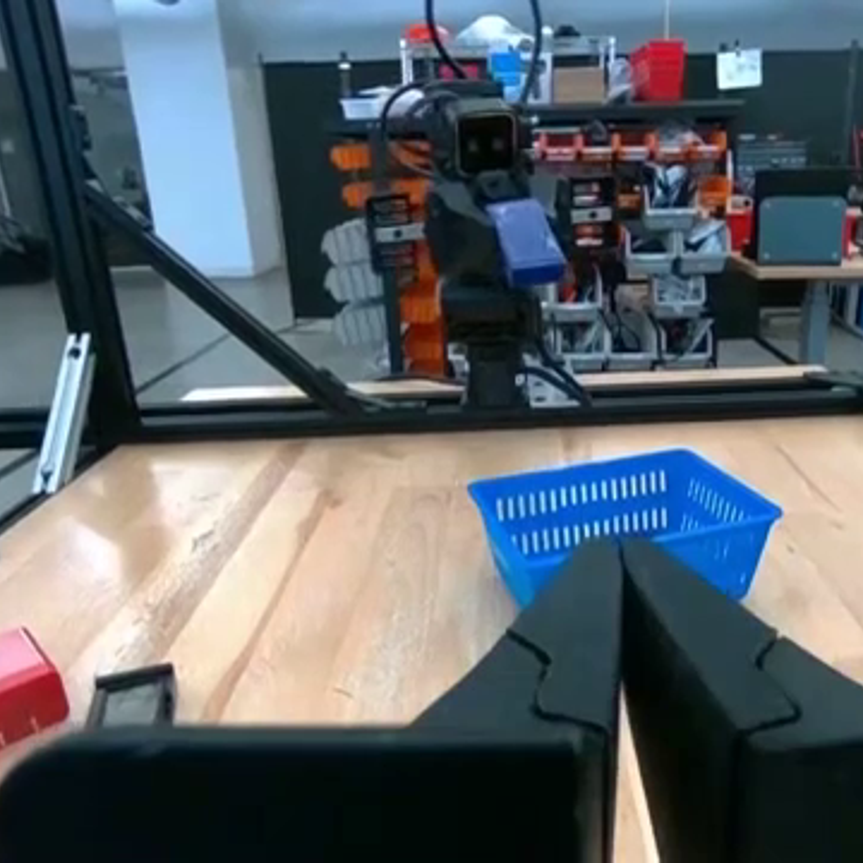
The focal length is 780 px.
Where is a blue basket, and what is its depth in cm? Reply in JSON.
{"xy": [660, 495], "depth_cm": 51.0}
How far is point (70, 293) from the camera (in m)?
0.67
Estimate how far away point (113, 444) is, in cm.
71.2
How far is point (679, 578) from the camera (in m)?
0.09
